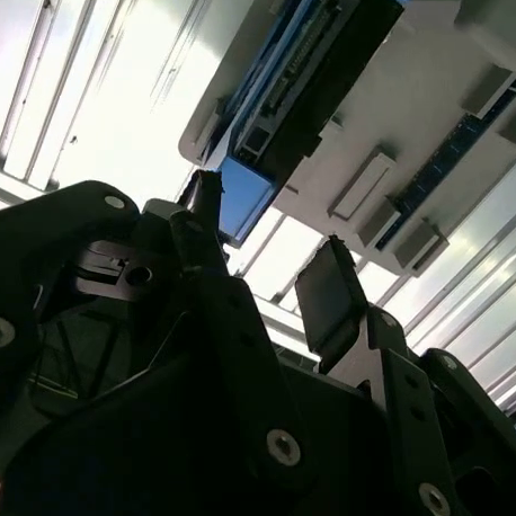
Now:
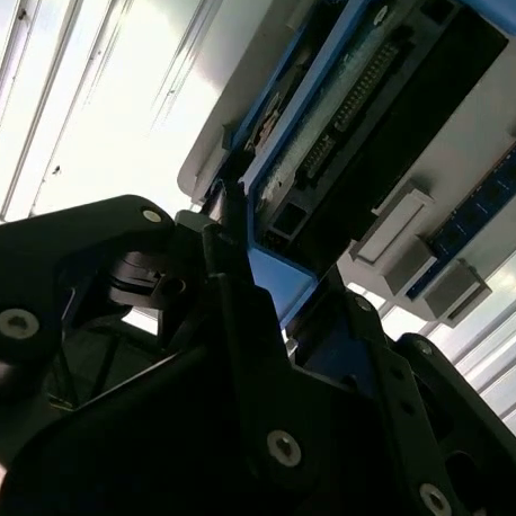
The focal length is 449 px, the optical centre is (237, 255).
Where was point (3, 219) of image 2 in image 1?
[25, 183]
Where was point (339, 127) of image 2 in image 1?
[291, 70]
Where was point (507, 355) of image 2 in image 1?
[470, 309]
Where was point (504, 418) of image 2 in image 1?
[470, 369]
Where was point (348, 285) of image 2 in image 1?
hidden
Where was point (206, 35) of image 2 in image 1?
[203, 20]
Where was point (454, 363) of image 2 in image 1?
[424, 316]
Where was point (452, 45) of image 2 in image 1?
[365, 13]
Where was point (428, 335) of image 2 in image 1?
[399, 289]
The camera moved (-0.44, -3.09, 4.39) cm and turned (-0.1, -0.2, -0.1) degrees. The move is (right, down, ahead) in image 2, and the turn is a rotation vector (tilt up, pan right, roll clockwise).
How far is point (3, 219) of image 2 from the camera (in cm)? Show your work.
In image 1: (25, 183)
Lens distortion: small
Without the rotation = (25, 183) rotated by (0.1, 0.2, 0.1) degrees = (27, 182)
Parallax in y = 182 - 219 = -37 px
Pixels from centre = 182 - 255 = -73 px
Depth = (focal length * move down - pixels from centre * move ahead) / parallax = (449 * (-3.09) - (-73) * 4.39) / (-37) = (-1387.41 - (-320.47)) / (-37) = -1066.94 / (-37) = 28.8 cm
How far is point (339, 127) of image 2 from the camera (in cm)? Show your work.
In image 1: (291, 70)
Lens distortion: small
Without the rotation = (291, 70) rotated by (0.1, 0.2, 0.1) degrees = (293, 69)
Parallax in y = 69 - 127 = -58 px
Pixels from centre = 69 - 255 = -186 px
Depth = (focal length * move down - pixels from centre * move ahead) / parallax = (449 * (-3.09) - (-186) * 4.39) / (-58) = (-1387.41 - (-816.54)) / (-58) = -570.87 / (-58) = 9.8 cm
